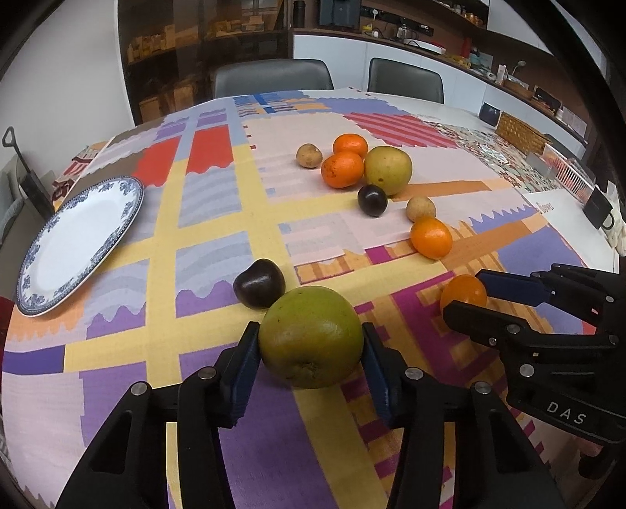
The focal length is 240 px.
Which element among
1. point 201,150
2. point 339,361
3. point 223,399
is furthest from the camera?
point 201,150

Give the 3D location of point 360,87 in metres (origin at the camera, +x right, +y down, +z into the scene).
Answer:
(0.252, -0.898, 1.051)

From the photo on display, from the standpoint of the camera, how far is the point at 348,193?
0.23 metres

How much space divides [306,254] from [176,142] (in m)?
0.33

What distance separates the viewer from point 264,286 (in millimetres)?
130

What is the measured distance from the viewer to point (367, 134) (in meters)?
0.34

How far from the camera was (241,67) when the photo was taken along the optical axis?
0.53 m

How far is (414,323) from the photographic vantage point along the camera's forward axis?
140 millimetres

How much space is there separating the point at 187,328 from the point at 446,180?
315 millimetres

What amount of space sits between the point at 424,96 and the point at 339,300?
107.5 centimetres

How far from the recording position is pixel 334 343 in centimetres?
9.0

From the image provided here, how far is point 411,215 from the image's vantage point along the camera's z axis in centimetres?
19.6

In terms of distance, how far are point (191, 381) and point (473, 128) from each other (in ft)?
2.70

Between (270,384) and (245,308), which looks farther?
(245,308)

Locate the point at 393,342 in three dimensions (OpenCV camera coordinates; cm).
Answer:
(4.8, 5.2, 13.1)

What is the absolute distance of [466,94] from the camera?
47.06 inches

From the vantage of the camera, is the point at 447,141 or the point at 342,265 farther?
the point at 447,141

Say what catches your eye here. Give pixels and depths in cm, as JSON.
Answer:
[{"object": "big green fruit", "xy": [311, 335], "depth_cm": 8.8}, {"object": "dark plum", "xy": [260, 282], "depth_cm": 13.0}]
